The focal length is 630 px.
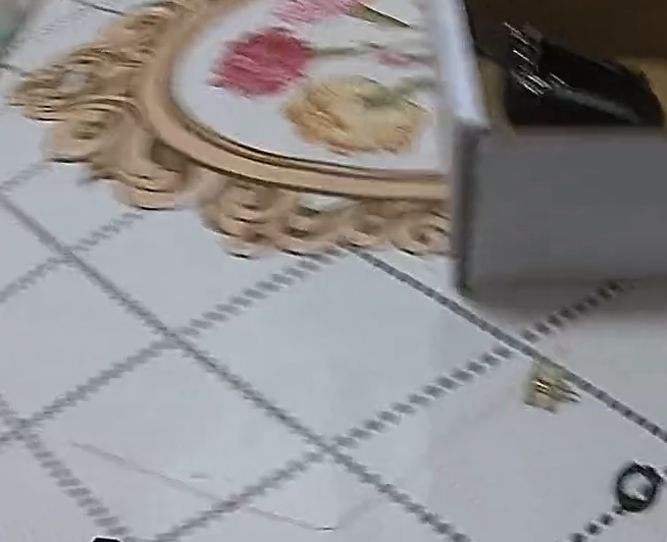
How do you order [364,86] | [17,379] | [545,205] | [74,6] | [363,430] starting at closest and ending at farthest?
[545,205] < [363,430] < [17,379] < [364,86] < [74,6]

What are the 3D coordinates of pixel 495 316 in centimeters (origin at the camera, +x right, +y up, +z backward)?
(4.9, -1.3, -18.5)

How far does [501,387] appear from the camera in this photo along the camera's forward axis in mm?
173

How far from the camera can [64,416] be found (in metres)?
0.187

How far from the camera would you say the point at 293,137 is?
0.772 feet

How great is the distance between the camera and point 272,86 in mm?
253

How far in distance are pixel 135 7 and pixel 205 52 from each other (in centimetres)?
7.4

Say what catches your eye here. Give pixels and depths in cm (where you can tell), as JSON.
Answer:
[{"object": "patterned table", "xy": [284, 382], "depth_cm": 18.3}, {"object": "black watch", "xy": [576, 80]}]

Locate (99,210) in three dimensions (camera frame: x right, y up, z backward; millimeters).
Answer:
(-90, 25, -231)

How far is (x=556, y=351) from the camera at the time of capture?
176 mm

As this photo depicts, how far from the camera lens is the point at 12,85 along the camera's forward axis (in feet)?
0.953

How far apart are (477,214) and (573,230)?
0.094 feet

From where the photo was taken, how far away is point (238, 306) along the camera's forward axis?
7.83 inches

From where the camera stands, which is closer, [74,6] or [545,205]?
[545,205]

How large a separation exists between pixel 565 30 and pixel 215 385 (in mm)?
191

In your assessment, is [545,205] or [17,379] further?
[17,379]

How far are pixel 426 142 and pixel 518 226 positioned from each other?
0.076 metres

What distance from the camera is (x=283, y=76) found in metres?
0.255
